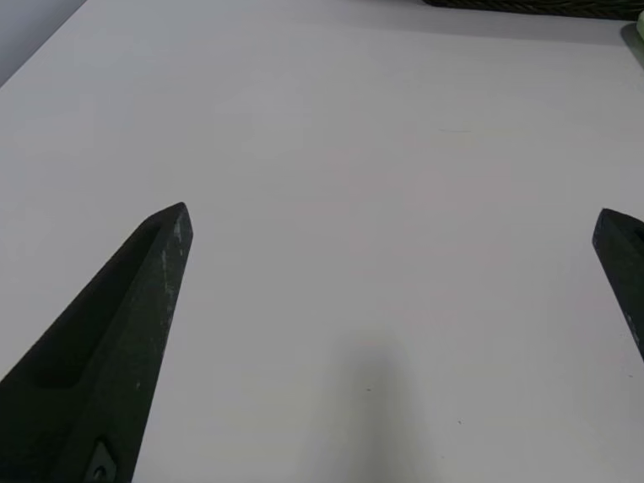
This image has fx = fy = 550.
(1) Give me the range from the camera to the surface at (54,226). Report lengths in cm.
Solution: ~25.2 cm
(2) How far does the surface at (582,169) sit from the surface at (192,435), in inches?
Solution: ~9.2 in
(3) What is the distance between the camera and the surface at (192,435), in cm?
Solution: ~18.3 cm
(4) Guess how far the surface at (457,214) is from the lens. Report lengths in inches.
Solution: ~10.2 in
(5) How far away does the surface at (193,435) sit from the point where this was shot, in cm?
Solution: ~18.3 cm
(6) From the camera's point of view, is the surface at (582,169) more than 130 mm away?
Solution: yes
